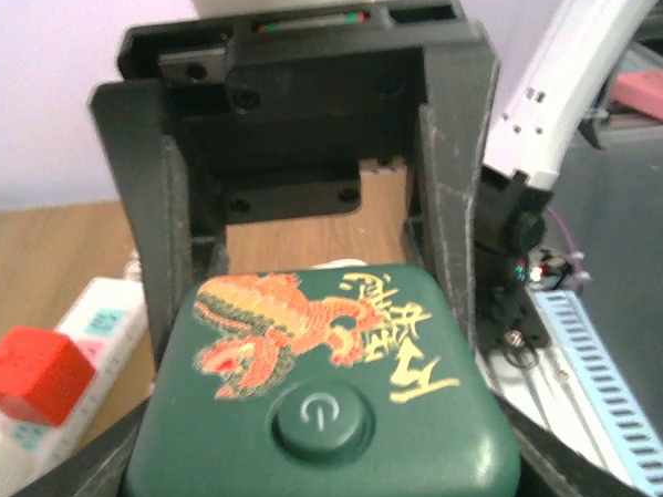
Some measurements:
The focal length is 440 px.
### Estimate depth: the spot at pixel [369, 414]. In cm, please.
About 6.3 cm.

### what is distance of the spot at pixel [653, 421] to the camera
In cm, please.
About 37.0 cm.

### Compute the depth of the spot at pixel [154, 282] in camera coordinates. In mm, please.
About 100 mm.

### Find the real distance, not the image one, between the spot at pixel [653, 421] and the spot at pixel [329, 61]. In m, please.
About 0.426 m.

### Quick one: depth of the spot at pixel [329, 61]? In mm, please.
About 113 mm.

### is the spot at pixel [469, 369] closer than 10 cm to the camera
Yep.

